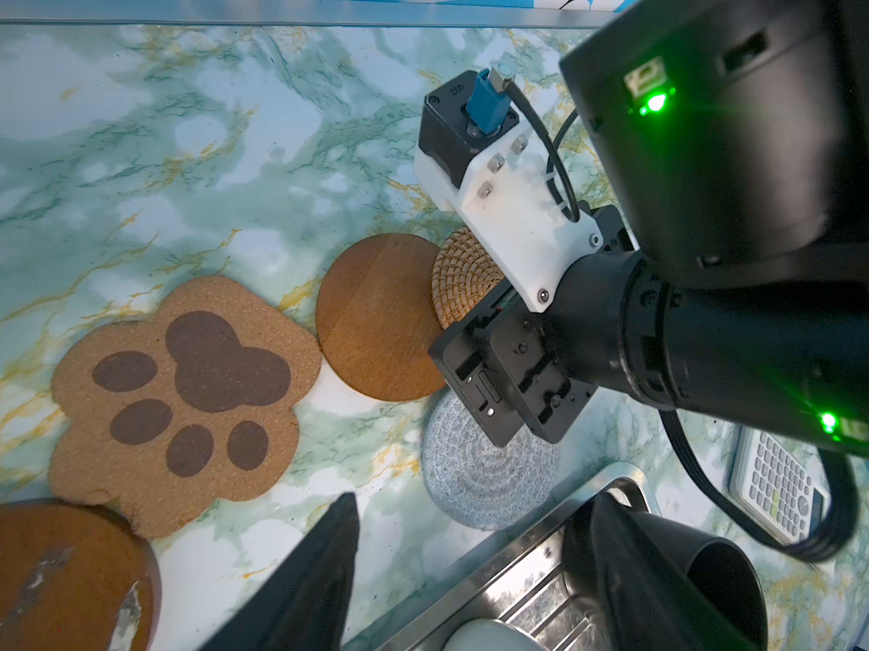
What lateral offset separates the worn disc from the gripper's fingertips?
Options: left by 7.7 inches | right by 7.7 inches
left by 7.7 inches
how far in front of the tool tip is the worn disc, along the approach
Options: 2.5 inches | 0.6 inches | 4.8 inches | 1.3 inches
1.3 inches
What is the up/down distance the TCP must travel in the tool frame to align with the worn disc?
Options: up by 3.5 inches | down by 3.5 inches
down by 3.5 inches
